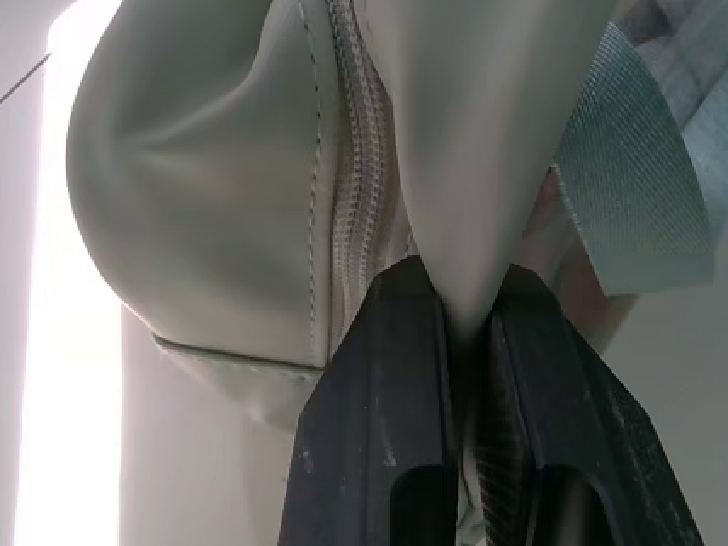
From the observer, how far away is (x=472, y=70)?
0.076 m

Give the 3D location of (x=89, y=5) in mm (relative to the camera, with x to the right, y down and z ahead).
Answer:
(-129, -125, 311)

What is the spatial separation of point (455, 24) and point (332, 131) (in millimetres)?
26

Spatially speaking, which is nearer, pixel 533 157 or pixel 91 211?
pixel 533 157

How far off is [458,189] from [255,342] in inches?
2.36

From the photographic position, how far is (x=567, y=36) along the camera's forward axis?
0.229ft

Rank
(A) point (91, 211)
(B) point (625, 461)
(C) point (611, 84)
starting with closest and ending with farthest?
(B) point (625, 461)
(C) point (611, 84)
(A) point (91, 211)

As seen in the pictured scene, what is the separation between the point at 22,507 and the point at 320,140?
0.184 m

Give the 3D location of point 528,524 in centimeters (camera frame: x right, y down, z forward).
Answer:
(1.6, 2.4, 6.5)

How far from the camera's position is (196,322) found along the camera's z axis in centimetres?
12.3

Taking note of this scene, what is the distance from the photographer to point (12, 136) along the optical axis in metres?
0.283

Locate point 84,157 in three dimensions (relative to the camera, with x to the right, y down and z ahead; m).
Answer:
(-0.044, -0.018, 0.107)

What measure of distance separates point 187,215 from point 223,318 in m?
0.022

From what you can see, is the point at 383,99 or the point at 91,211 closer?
the point at 383,99

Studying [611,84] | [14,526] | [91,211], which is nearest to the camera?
[611,84]

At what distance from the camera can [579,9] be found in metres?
0.070

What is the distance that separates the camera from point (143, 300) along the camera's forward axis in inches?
4.79

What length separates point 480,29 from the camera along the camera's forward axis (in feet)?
0.246

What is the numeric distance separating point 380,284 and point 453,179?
0.016m

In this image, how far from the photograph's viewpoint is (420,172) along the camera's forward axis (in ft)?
0.269

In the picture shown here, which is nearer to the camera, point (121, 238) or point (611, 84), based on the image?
point (611, 84)

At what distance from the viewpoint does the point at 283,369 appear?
0.128 m
